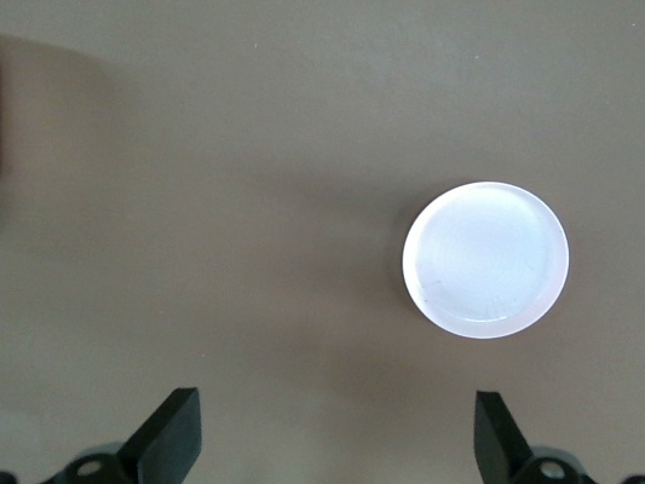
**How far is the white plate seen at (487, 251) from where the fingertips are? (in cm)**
About 40.5 centimetres.

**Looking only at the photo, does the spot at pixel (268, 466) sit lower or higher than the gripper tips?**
Lower.

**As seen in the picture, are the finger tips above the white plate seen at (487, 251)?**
No.

